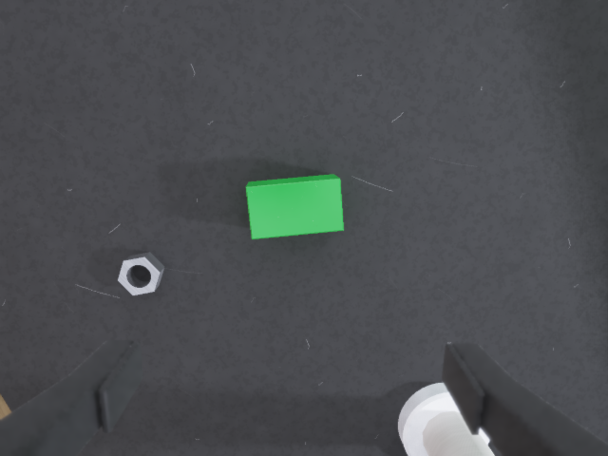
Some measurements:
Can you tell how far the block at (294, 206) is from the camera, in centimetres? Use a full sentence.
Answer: From the lens, the block at (294, 206) is about 35 centimetres away.
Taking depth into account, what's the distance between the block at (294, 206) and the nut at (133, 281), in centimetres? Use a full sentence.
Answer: Going straight from the block at (294, 206) to the nut at (133, 281) covers 16 centimetres.
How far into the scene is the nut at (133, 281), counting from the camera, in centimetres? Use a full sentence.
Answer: The camera is separated from the nut at (133, 281) by 38 centimetres.
